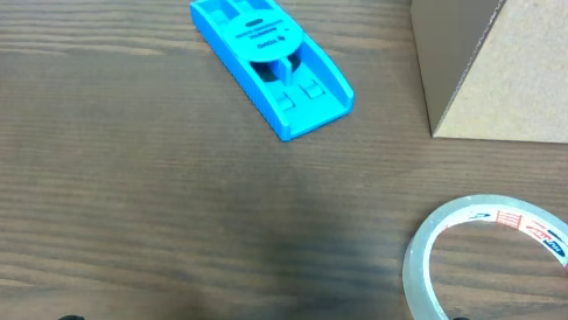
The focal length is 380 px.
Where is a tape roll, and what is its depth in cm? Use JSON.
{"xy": [489, 208], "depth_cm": 19.7}
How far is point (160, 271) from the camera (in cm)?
19.4
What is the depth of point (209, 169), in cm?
22.6
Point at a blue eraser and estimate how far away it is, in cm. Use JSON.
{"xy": [292, 81], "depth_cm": 24.6}
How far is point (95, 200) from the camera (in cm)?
21.8
